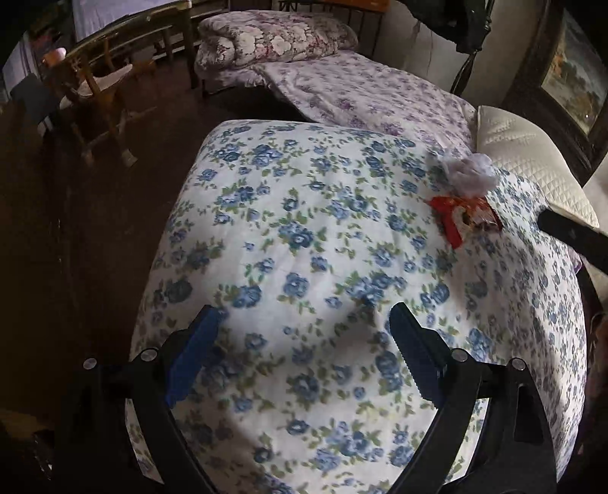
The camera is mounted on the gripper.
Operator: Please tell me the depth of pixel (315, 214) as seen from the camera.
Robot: 0.156 m
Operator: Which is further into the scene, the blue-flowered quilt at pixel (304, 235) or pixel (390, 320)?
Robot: The blue-flowered quilt at pixel (304, 235)
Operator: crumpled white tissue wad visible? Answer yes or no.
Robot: Yes
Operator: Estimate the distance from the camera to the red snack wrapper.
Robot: 0.147 m
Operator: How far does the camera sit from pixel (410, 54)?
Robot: 0.951 m
